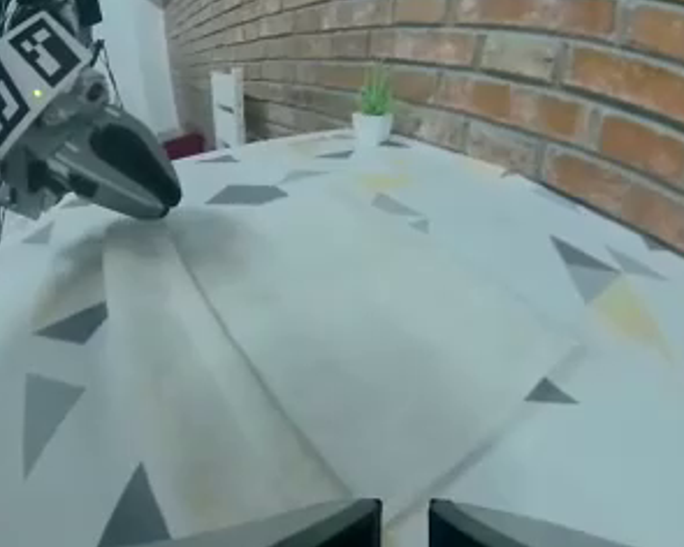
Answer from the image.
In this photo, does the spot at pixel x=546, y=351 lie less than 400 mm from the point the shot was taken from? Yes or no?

Yes.

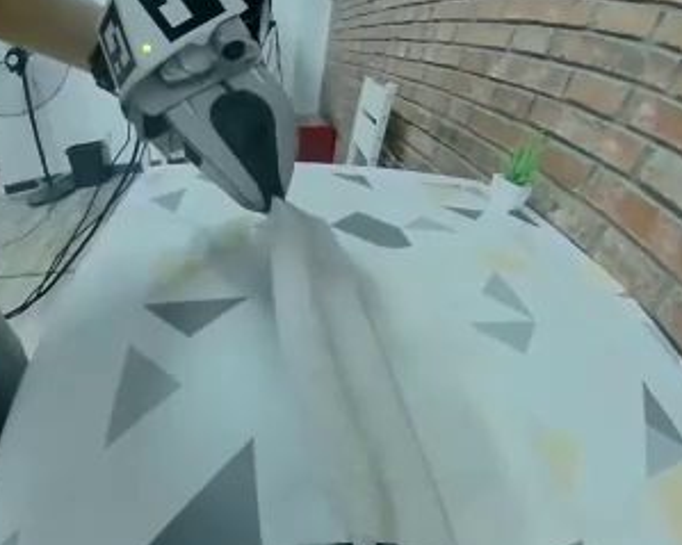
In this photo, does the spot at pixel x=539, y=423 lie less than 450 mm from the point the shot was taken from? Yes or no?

Yes.

